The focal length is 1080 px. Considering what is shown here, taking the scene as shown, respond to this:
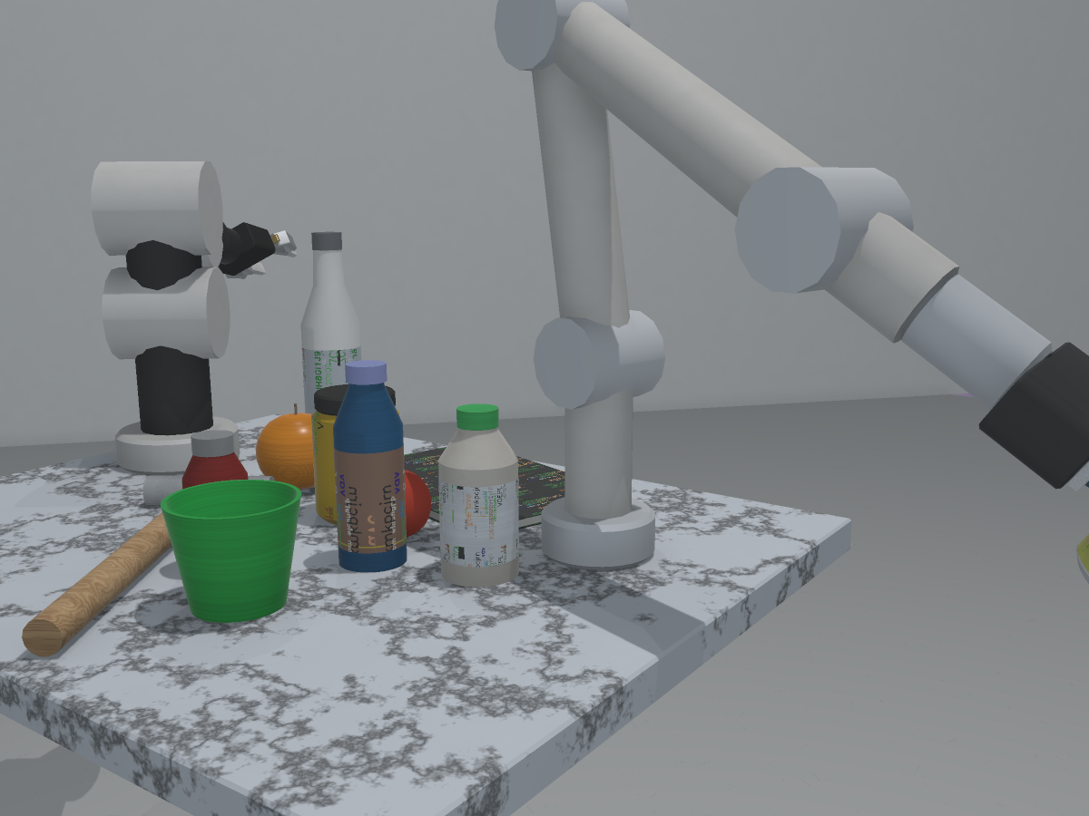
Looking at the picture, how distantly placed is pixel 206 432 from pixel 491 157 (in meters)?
3.688

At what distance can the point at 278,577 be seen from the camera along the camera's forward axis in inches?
28.24

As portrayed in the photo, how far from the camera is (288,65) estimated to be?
4.083m

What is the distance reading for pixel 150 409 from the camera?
1.071 m

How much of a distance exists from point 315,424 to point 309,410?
219 mm

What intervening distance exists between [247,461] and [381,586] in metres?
0.397

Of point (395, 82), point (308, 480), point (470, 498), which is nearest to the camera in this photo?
point (470, 498)

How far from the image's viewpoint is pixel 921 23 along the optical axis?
465.4 centimetres

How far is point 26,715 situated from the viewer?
628 millimetres

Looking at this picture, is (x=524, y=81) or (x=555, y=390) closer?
(x=555, y=390)

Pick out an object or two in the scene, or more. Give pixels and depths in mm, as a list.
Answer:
- cup (234, 548): 689 mm
- hammer (105, 577): 726 mm

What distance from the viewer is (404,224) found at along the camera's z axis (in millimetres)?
4306

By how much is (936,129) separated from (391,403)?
455.7 centimetres

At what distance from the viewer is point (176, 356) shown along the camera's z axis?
1.060m

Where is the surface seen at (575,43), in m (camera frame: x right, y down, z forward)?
(0.021, -0.249, 0.735)

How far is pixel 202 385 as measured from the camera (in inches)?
42.78

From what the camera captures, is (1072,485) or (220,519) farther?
(220,519)

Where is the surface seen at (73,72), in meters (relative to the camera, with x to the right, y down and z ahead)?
(-1.707, -1.220, 3.915)
